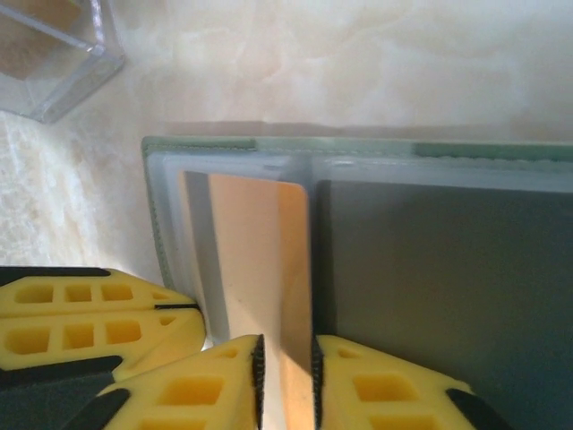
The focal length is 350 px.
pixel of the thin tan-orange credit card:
(255, 260)
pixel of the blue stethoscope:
Blue stethoscope not visible
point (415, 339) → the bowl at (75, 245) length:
Bowl not found
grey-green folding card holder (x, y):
(457, 150)
